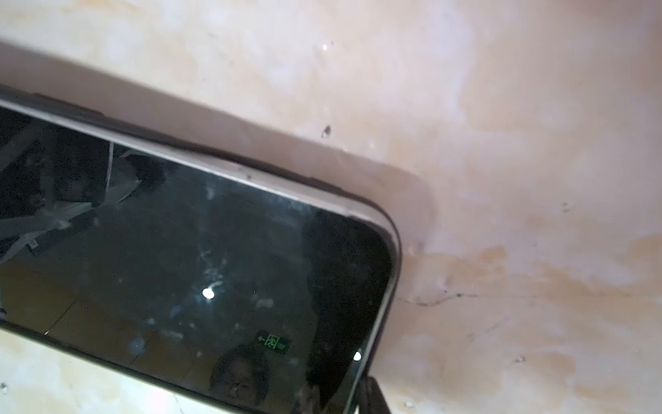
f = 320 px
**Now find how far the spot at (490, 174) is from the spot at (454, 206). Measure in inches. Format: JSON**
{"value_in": 0.5}

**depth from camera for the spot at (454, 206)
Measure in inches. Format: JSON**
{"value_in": 3.4}

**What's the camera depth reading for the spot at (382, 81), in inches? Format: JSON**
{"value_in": 3.2}

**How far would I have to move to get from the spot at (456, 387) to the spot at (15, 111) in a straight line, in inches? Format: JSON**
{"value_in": 5.7}

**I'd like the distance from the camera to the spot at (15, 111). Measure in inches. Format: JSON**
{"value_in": 3.5}

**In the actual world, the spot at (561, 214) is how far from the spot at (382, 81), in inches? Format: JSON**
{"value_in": 2.2}

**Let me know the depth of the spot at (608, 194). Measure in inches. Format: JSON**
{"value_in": 3.2}

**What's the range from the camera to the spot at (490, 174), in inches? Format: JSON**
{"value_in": 3.3}

